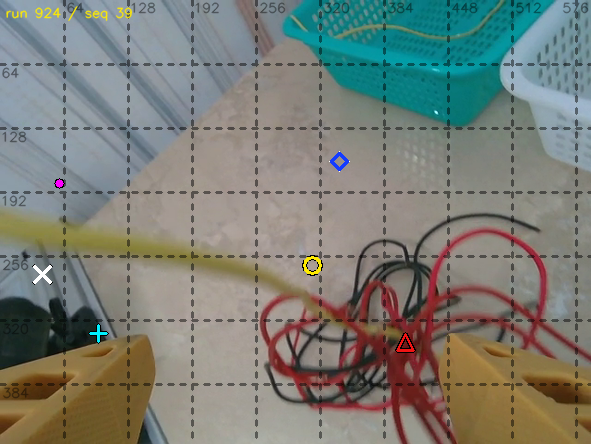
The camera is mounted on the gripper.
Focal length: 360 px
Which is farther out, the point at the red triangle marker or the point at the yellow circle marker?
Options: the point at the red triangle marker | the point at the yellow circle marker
the point at the yellow circle marker

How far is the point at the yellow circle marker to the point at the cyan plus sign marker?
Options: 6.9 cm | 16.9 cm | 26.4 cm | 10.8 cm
26.4 cm

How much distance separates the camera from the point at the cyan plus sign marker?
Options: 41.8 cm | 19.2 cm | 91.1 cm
41.8 cm

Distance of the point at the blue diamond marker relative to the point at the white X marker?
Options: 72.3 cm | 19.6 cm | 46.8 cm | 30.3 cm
46.8 cm

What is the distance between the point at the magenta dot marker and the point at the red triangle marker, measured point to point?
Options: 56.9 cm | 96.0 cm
56.9 cm

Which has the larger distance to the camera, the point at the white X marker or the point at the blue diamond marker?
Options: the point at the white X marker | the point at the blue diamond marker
the point at the white X marker

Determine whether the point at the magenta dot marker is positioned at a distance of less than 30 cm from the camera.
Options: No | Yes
No

